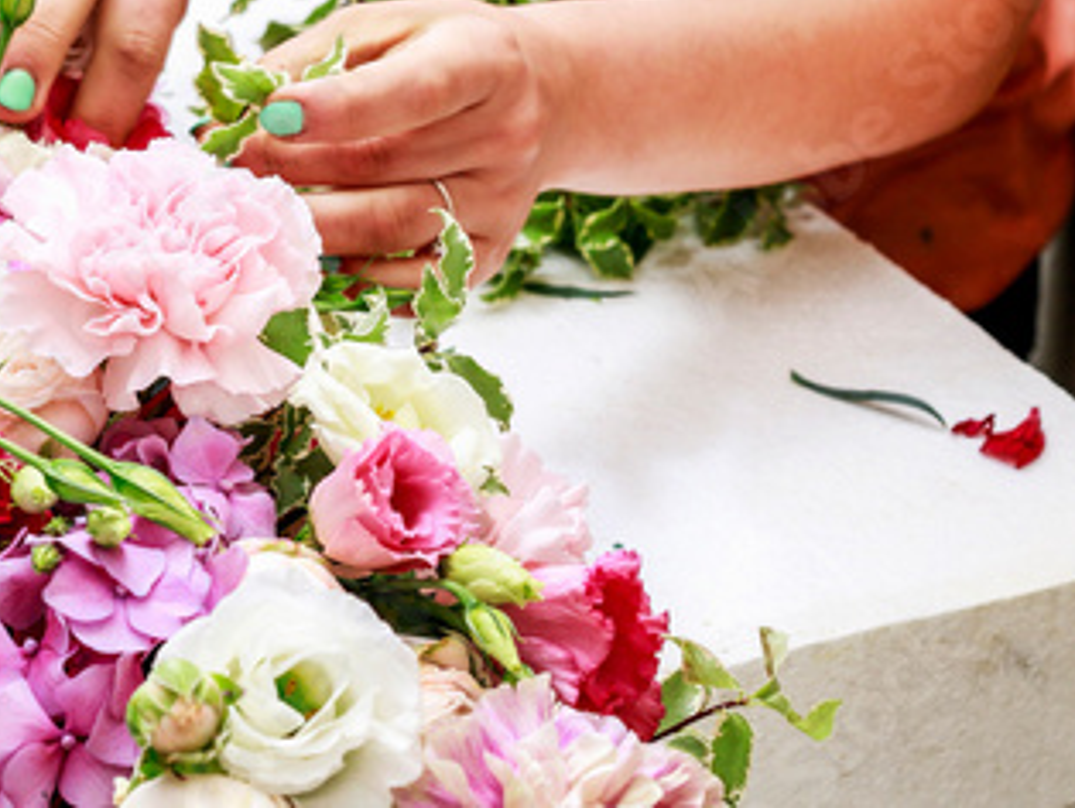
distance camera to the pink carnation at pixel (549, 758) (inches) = 23.9
